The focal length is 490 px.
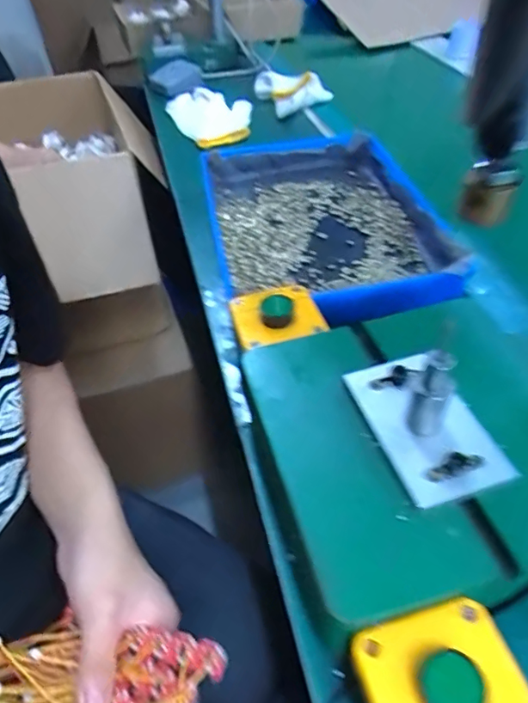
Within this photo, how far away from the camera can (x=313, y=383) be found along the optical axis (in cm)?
33.8

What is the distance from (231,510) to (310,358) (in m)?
0.782

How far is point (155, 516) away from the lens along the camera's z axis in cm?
52.0

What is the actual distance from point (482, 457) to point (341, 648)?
136 mm

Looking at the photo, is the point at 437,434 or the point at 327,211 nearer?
the point at 437,434

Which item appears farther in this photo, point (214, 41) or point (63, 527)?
point (214, 41)

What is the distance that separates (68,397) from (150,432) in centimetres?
70.6

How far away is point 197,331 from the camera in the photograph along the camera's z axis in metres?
1.009

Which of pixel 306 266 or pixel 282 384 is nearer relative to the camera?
pixel 282 384

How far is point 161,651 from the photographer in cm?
31.8

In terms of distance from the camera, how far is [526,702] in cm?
21.6

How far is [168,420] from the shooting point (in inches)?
43.10

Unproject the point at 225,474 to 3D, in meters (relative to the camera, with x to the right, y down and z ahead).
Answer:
(-0.082, 0.264, 1.057)

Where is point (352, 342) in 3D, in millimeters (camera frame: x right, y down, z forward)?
(65, -7, 362)

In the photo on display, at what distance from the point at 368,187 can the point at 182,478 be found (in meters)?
0.746

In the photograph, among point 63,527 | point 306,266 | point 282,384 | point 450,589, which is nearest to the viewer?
point 450,589

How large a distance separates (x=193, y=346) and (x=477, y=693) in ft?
2.813

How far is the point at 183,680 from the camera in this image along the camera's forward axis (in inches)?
11.62

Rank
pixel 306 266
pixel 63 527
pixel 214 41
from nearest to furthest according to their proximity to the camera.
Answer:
pixel 63 527, pixel 306 266, pixel 214 41

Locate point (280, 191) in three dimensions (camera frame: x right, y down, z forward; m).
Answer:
(0.021, -0.203, 0.624)

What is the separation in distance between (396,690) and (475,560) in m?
0.074

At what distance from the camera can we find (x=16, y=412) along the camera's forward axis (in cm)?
34.4

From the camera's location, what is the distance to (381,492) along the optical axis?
27.9 cm
